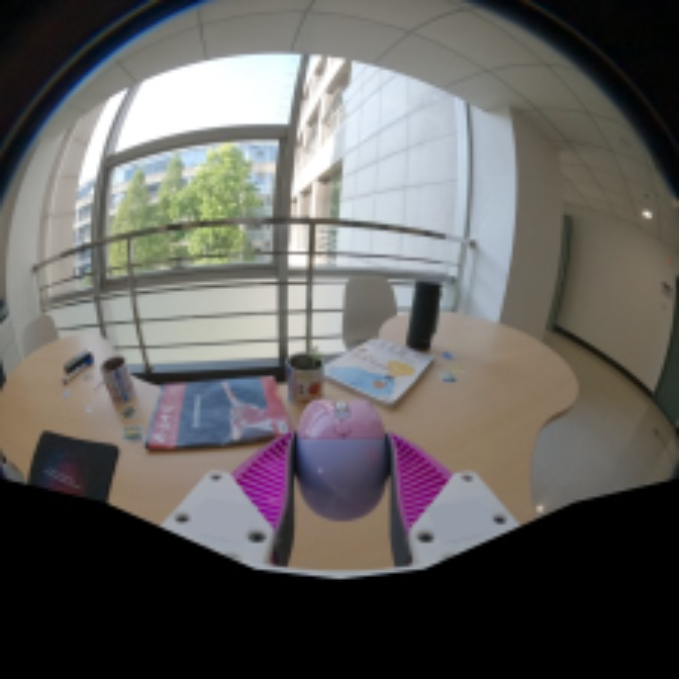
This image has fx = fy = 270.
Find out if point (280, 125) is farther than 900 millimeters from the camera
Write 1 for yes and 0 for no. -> 1
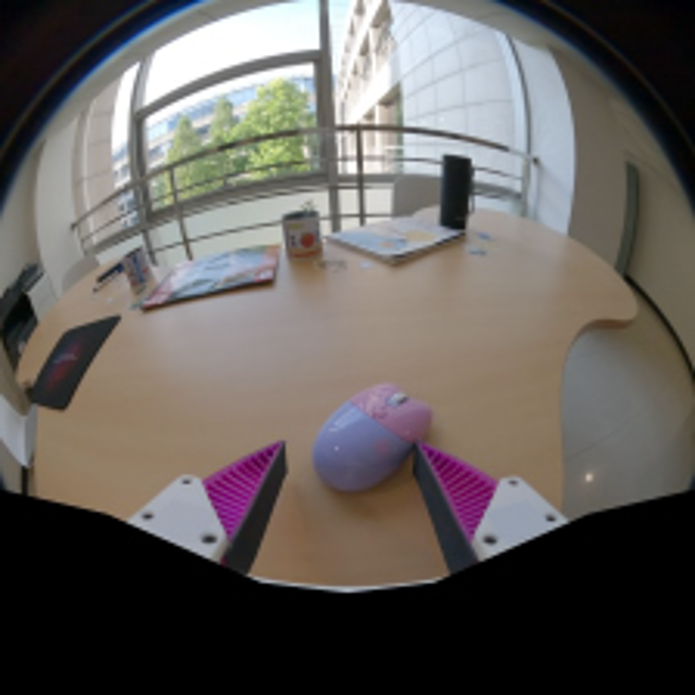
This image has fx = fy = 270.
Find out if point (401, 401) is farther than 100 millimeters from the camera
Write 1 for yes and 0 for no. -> 1
